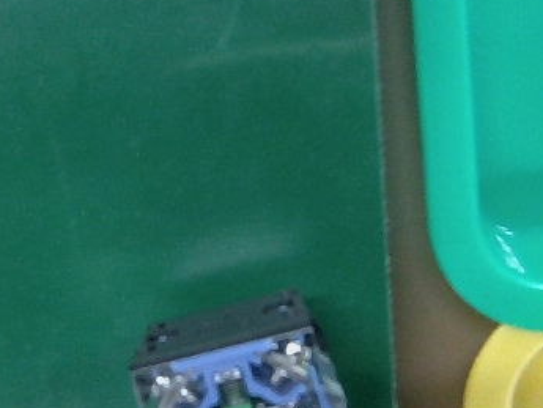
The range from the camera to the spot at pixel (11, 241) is 0.16 m.
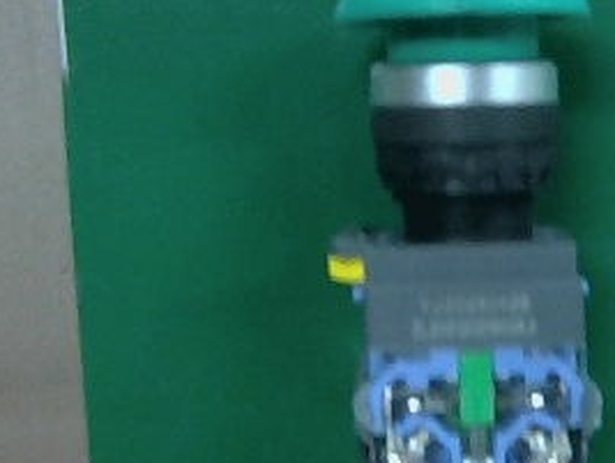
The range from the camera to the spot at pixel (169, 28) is 0.18 m.
